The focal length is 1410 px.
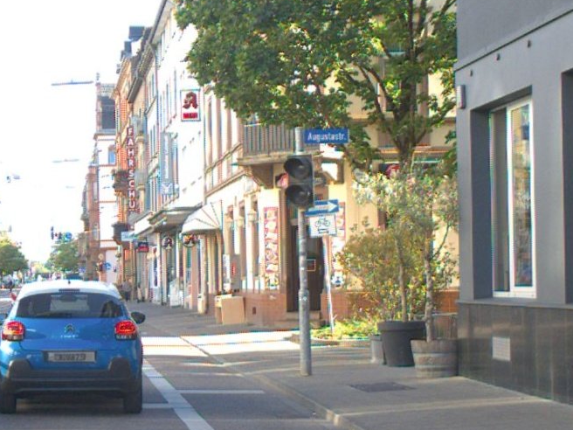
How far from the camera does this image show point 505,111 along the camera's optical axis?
18.9 metres

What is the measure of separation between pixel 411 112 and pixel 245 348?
1021 cm

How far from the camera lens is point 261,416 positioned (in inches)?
611

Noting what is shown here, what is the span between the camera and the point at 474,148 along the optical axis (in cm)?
1883

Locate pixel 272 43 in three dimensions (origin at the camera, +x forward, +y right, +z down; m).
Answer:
(28.63, -0.30, -3.26)

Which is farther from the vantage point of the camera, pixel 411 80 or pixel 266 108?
pixel 266 108

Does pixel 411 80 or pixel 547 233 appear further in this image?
pixel 411 80

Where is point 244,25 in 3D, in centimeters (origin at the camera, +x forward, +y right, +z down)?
(2931, -89, -369)

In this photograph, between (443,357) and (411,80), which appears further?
(411,80)

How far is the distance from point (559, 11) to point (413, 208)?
15.1 feet

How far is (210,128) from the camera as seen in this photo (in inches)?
2007

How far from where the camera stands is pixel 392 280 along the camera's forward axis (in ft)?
78.1

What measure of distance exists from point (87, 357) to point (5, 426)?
1.47m

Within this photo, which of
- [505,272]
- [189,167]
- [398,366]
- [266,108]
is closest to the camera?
[505,272]

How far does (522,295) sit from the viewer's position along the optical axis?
17064 mm

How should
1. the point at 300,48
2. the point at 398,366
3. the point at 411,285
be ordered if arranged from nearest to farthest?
the point at 398,366, the point at 411,285, the point at 300,48

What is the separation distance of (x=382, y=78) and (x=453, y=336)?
14747 mm

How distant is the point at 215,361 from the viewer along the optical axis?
2587 cm

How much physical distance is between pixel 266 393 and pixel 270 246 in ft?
63.3

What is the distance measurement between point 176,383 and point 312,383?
2278 mm

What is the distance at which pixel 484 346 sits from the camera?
19.0 meters

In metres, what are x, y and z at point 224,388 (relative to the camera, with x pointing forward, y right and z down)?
(19.39, -0.84, 2.27)

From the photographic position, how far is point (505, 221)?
18.9m
